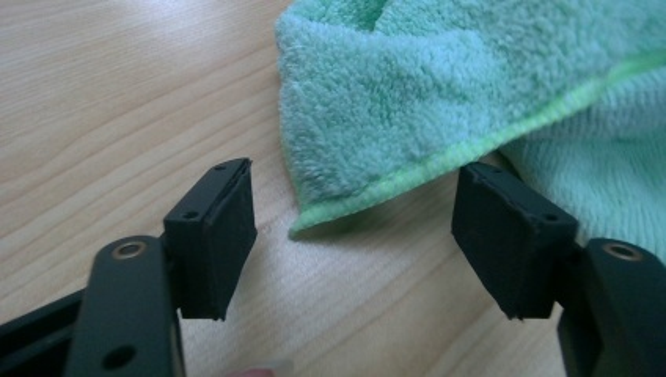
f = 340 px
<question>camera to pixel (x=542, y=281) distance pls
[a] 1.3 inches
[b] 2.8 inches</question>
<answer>[b] 2.8 inches</answer>
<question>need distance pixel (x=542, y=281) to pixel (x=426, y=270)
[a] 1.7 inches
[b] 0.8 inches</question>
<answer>[a] 1.7 inches</answer>
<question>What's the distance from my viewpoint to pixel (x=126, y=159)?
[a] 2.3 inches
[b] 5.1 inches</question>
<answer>[b] 5.1 inches</answer>
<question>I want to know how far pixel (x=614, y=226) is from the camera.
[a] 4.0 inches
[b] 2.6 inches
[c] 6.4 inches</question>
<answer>[a] 4.0 inches</answer>
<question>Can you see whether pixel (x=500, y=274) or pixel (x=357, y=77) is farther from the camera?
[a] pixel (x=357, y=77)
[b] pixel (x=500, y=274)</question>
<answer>[a] pixel (x=357, y=77)</answer>
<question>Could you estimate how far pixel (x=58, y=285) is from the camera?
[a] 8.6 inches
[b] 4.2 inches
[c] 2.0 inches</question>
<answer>[b] 4.2 inches</answer>
